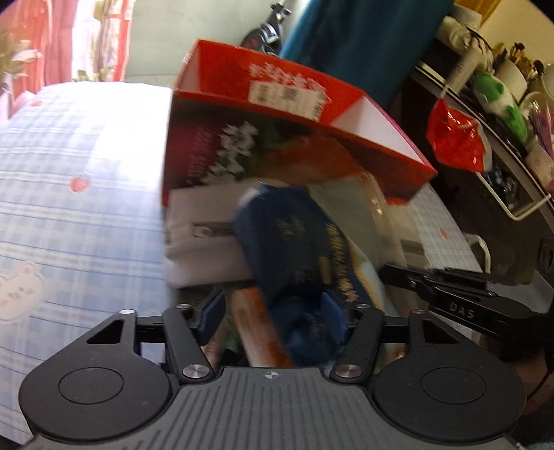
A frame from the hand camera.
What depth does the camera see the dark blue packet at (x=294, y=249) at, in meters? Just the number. 0.161
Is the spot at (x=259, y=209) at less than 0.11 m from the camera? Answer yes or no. no
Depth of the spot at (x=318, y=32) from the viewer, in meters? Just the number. 0.408
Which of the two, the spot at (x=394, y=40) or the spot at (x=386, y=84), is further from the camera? spot at (x=386, y=84)
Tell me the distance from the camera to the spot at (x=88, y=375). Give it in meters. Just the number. 0.047
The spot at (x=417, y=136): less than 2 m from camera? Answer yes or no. yes
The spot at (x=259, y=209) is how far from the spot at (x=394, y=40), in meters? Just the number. 0.538
